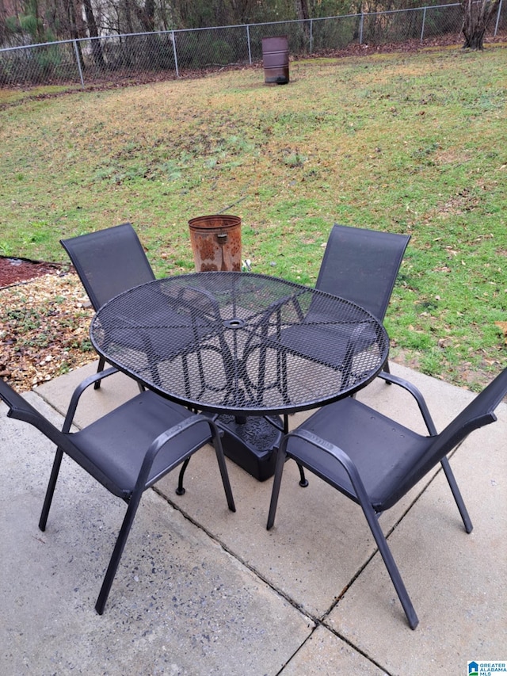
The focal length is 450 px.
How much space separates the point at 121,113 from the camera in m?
9.54

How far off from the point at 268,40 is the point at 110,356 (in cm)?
1025

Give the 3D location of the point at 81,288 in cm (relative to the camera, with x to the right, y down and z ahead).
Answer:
(-155, -44, 405)

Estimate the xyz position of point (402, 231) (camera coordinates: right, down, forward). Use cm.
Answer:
(158, -112, 476)

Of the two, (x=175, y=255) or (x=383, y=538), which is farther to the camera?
(x=175, y=255)

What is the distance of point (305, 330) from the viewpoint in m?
2.25

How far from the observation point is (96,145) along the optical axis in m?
8.20

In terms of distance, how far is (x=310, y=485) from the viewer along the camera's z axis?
6.68ft

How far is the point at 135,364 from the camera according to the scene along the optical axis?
189 centimetres

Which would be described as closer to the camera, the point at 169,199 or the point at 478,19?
the point at 169,199

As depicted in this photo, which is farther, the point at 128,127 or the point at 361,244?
the point at 128,127

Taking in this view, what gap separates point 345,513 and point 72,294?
3053 mm

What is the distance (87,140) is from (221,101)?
292cm

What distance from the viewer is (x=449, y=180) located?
5.45m

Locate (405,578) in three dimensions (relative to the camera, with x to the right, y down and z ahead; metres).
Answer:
(0.55, 0.88, 1.65)

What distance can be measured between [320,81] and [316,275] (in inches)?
325

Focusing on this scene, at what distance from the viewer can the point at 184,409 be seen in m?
2.02

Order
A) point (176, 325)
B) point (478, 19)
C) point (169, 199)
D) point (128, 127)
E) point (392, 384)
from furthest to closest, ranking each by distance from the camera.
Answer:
point (478, 19) → point (128, 127) → point (169, 199) → point (392, 384) → point (176, 325)

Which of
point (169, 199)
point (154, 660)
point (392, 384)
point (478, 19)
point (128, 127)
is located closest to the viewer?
point (154, 660)

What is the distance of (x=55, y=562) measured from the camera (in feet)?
5.70

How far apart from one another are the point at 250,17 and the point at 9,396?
18.9 meters

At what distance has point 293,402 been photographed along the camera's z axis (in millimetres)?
1626

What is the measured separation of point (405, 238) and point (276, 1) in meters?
17.9
